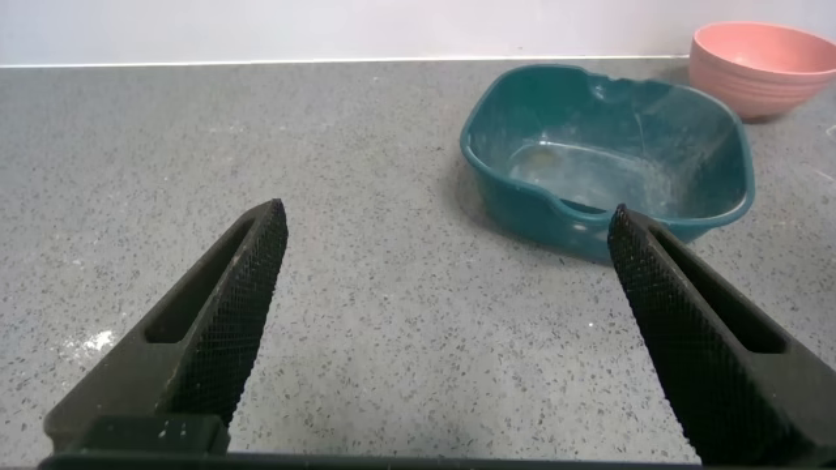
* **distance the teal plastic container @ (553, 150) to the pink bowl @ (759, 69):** 225 mm.
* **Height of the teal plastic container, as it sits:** 71 mm.
